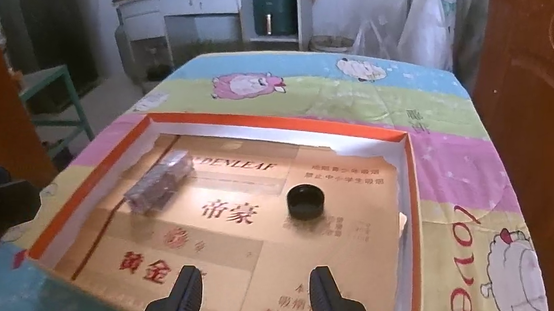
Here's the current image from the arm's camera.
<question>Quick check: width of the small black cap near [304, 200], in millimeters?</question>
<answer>30 millimeters</answer>
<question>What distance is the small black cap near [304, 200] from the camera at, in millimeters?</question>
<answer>249 millimeters</answer>
